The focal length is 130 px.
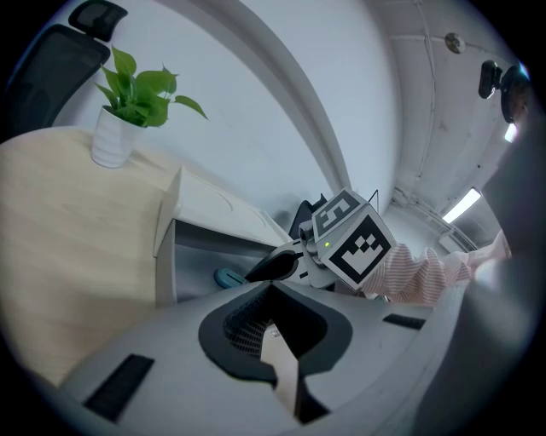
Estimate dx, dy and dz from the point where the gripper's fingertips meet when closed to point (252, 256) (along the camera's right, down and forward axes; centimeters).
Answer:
(-5.1, 4.4, 17.4)

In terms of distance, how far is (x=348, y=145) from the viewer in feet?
2.986

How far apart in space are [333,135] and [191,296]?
43.45 inches

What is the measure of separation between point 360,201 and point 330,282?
82 millimetres

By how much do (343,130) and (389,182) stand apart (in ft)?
7.374

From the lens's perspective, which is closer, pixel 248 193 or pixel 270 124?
pixel 270 124

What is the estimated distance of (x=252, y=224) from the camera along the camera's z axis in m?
0.261

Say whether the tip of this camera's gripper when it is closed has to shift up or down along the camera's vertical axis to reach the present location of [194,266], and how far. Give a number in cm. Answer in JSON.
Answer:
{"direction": "down", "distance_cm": 2.2}

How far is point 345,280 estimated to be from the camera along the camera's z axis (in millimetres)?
102

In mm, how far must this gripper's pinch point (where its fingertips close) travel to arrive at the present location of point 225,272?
97

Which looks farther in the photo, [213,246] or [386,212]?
[386,212]

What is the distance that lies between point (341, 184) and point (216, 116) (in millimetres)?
1433

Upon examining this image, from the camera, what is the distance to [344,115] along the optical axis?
2.378 ft

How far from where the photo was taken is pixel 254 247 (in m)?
0.262

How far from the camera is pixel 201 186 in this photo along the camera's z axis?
0.711 feet

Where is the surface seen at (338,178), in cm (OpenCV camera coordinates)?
(75.1, -40.7, 132.9)

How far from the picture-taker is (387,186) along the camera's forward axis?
2.086 metres

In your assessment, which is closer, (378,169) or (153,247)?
(153,247)

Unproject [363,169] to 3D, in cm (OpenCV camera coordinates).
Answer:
(105.2, -50.9, 124.3)

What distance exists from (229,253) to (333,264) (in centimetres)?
19.4

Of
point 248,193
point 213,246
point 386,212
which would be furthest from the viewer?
point 386,212

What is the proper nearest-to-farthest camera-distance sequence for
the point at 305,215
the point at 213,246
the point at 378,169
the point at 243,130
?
the point at 213,246
the point at 243,130
the point at 305,215
the point at 378,169

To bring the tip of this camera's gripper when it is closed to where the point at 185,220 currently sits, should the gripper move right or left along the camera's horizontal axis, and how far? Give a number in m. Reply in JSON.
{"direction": "left", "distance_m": 0.104}

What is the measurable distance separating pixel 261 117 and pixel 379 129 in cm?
135.8

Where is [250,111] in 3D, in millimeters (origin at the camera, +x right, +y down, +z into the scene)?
(-119, -582, 605)

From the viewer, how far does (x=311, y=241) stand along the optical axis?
0.524ft

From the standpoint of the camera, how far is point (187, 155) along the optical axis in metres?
0.581
